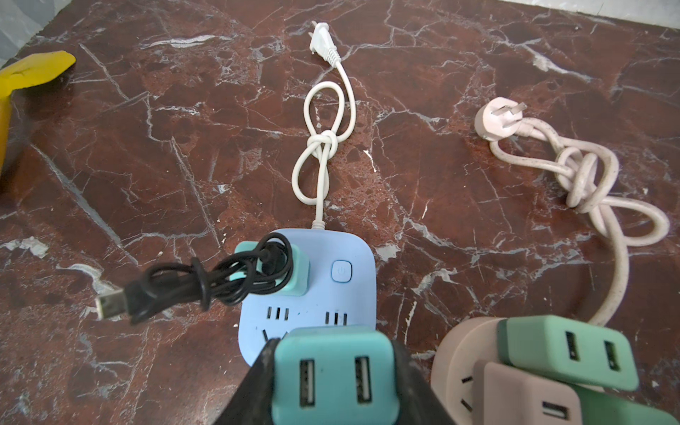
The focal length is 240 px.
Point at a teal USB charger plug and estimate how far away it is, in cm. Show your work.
Pixel: (334, 365)
Edge pixels: (274, 375), (395, 375)
Span in the image = 395 - 274 = 121 px
Real span ≈ 3.9 cm
Distance from the camera = focal length · real span / span in the image = 240 · 3.9 / 121 = 7.7 cm
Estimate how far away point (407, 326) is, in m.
0.194
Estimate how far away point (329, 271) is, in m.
0.182
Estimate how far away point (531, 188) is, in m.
0.231
